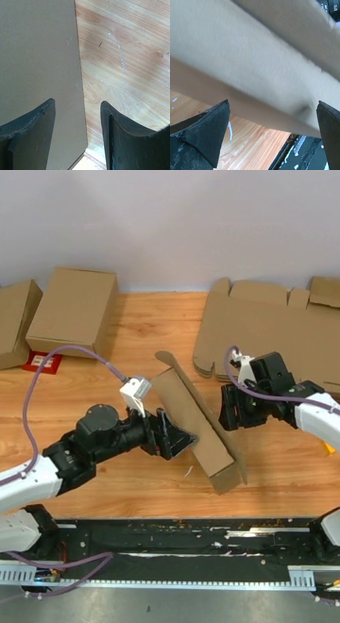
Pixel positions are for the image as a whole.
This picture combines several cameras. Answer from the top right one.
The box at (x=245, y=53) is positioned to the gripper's left.
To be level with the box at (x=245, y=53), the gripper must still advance 1.8 cm.
